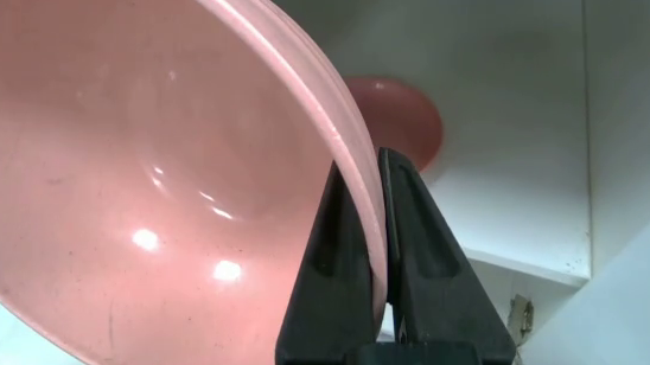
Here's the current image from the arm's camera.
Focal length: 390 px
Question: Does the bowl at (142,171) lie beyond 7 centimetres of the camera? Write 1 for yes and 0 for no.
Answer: 1

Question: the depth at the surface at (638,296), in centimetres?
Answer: Around 22.9 centimetres.

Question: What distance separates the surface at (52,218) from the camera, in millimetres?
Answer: Estimated at 152 millimetres.

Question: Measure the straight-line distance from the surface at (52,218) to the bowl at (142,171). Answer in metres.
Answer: Somewhere around 0.036 metres.

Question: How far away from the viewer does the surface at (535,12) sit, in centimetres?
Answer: The depth is 56.7 centimetres.

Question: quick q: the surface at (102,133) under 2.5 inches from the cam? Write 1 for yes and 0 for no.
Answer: 0

